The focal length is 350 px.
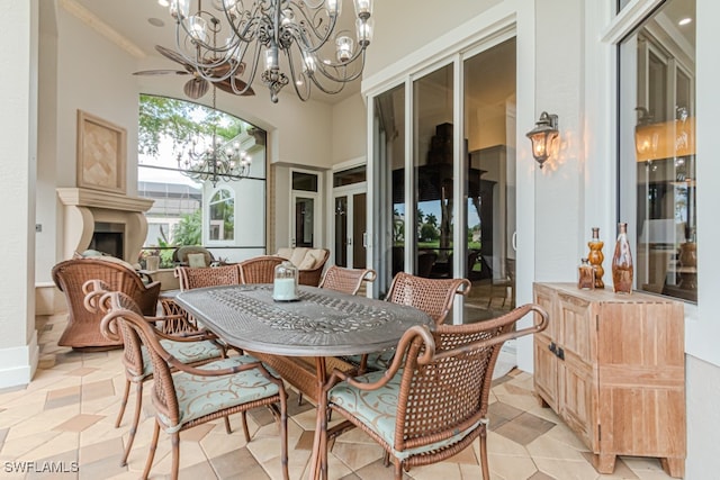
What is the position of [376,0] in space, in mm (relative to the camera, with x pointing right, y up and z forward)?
(217, 3181, 4586)

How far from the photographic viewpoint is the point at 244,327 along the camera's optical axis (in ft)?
4.83

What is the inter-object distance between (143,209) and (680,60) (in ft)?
23.4

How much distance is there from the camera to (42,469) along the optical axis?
1.62 meters

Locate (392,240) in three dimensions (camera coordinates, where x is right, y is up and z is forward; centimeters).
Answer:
(43, 0, 463)

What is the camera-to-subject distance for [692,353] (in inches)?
61.9

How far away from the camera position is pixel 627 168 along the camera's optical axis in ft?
7.76

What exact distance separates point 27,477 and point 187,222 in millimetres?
6696

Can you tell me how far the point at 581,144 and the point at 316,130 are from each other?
689cm

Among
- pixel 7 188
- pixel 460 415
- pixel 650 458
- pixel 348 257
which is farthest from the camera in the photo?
pixel 348 257

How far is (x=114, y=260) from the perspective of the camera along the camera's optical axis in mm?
3424

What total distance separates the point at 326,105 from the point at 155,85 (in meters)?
3.78

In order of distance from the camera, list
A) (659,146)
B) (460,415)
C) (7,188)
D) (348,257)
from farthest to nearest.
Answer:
(348,257) → (7,188) → (659,146) → (460,415)

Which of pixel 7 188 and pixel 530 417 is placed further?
pixel 7 188

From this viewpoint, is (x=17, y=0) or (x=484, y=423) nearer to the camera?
(x=484, y=423)

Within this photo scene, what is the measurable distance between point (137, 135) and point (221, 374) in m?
6.62

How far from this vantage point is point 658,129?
2.11 metres

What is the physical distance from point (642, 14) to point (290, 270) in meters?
2.68

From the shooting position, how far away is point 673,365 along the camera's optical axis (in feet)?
5.33

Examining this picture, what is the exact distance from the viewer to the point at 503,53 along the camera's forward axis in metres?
3.32

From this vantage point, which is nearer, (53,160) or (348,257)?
(53,160)

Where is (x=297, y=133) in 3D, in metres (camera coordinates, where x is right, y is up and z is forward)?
(-1.50, 2.56, 8.28)

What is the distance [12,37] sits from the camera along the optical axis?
8.53ft
